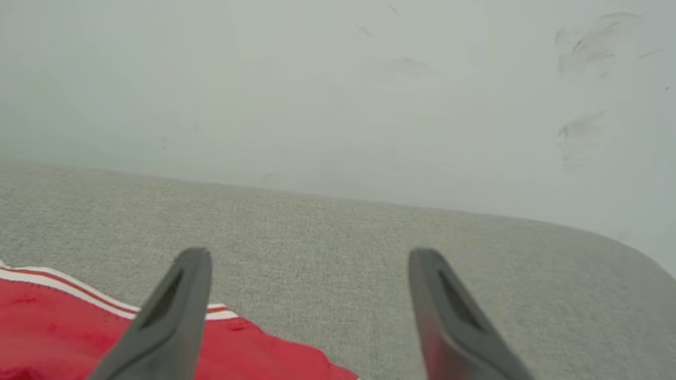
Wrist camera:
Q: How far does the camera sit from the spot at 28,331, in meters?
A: 0.180 m
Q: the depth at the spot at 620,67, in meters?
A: 0.550 m
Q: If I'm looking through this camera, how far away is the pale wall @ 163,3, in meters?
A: 0.511 m
